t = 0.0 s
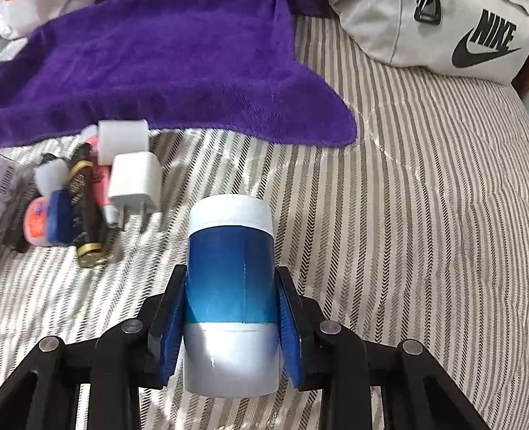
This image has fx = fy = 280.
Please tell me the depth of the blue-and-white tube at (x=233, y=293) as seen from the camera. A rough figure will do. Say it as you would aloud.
Ninety-one millimetres
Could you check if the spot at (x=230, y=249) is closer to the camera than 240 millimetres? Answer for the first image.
Yep
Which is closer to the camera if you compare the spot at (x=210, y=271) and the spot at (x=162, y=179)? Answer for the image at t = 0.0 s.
The spot at (x=210, y=271)
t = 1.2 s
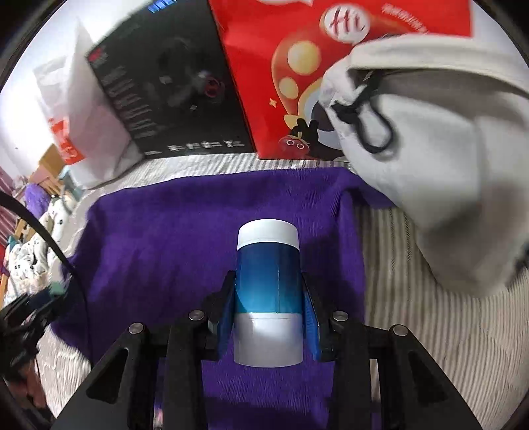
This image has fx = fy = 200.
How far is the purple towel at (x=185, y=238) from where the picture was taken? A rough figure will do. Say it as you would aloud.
One hundred ninety-three millimetres
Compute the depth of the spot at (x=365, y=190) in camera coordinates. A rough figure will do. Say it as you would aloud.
One hundred forty-eight millimetres
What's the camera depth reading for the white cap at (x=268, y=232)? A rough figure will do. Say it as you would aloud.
One hundred five millimetres
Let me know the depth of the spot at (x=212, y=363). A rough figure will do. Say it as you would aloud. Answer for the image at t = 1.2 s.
One hundred twenty-nine millimetres
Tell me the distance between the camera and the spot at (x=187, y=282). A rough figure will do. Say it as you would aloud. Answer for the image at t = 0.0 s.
One hundred one millimetres
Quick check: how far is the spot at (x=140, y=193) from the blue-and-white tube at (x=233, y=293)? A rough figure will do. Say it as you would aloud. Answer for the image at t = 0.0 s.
Eighty-two millimetres
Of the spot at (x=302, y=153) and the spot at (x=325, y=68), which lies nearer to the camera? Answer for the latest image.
The spot at (x=325, y=68)
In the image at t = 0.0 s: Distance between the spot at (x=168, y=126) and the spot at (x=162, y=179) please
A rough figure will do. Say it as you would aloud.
Forty-three millimetres
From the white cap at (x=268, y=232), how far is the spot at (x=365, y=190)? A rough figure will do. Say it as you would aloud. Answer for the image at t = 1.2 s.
Ninety-three millimetres
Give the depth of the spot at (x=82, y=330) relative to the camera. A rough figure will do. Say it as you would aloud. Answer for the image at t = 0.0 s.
One hundred twenty-three millimetres
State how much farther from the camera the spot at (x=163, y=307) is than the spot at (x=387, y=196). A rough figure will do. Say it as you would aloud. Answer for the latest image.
Fifty-seven millimetres
